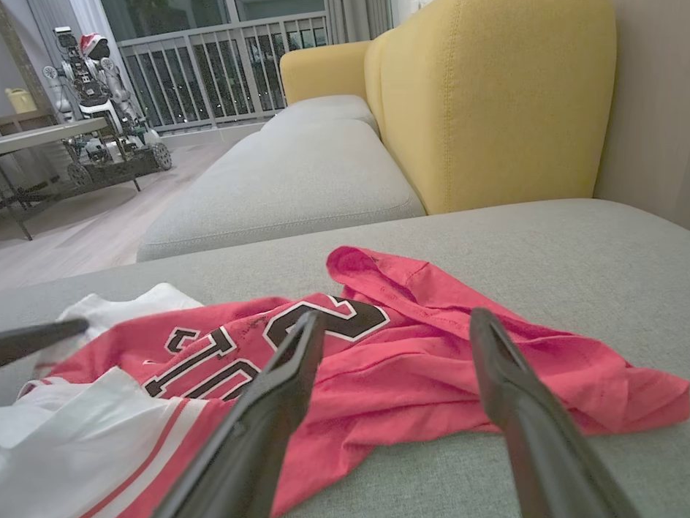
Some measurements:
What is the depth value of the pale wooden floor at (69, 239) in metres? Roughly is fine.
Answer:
1.9 m
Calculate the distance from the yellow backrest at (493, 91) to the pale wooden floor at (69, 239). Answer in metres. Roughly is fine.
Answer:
2.0 m
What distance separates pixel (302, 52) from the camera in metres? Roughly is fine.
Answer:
2.6 m
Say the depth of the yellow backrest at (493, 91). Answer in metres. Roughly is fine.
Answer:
0.5 m
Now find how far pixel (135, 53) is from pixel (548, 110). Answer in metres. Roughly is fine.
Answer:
4.1 m
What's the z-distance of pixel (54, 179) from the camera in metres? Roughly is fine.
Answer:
3.0 m
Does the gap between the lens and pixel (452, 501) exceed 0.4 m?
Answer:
No
